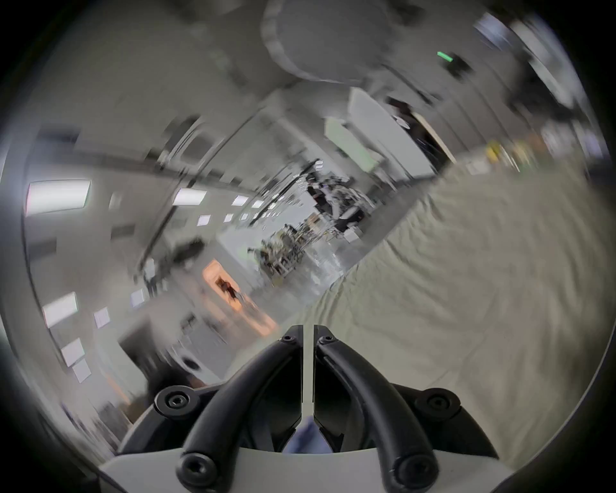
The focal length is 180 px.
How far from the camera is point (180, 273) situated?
628.8cm

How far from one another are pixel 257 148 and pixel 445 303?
766.7cm

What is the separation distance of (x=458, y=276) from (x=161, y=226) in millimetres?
6166

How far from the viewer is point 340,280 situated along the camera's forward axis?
0.990m

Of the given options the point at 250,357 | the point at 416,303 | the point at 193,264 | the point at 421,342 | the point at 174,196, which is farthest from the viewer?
the point at 193,264

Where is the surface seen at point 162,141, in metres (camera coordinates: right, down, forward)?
(-2.722, -1.973, 2.307)

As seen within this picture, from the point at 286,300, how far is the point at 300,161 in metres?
6.001

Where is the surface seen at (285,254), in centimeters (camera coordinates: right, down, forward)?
(-81.0, 24.7, 640.1)

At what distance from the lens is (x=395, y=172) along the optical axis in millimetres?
3495

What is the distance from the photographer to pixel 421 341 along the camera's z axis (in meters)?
0.326

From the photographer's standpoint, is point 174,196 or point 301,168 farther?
point 301,168

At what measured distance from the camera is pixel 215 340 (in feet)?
7.217

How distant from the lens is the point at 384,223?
269.1 cm

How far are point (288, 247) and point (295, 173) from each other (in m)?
3.220

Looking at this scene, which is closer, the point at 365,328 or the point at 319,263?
the point at 365,328

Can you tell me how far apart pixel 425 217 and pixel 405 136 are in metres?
2.228

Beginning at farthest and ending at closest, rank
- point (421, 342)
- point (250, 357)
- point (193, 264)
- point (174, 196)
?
point (193, 264), point (174, 196), point (250, 357), point (421, 342)

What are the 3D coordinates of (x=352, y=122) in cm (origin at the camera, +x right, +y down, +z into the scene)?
(91.2, -260.0, 317.9)

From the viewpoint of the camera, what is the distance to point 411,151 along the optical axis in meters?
2.319

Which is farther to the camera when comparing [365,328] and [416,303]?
[365,328]

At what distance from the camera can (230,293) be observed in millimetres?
6806

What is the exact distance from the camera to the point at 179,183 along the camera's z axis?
4.146 meters

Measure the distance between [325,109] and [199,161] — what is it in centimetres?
492.0
